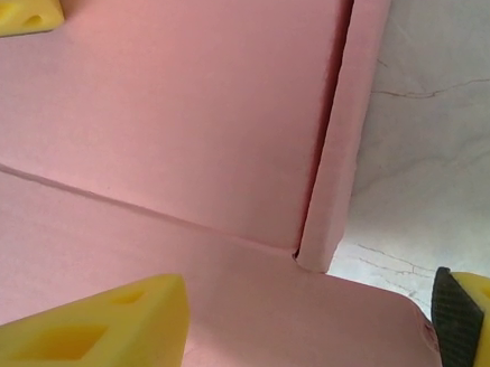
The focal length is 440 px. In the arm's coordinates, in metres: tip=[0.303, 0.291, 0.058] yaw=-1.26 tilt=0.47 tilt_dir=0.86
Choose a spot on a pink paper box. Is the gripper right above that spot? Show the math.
Pink paper box: at (109, 200)
Where the gripper would land: (317, 285)
Error right in the image ~ -0.055 m
Error up in the image ~ 0.016 m
Image right, in the arm's axes = (cos(yaw), sin(yaw)) = (cos(-1.26), sin(-1.26)) = (0.306, -0.952)
Image up, in the arm's axes = (-sin(yaw), cos(yaw)) = (0.952, 0.306)
Move = error right * image right + error up * image up = -0.055 * (0.306, -0.952) + 0.016 * (0.952, 0.306) = (-0.002, 0.057) m
Goal = tip + move = (0.303, 0.291) + (-0.002, 0.057) = (0.301, 0.348) m
Distance to move = sqrt((-0.002)**2 + 0.057**2) = 0.057 m
Lined up (within 0.02 m)? 0.057 >= 0.02, so no
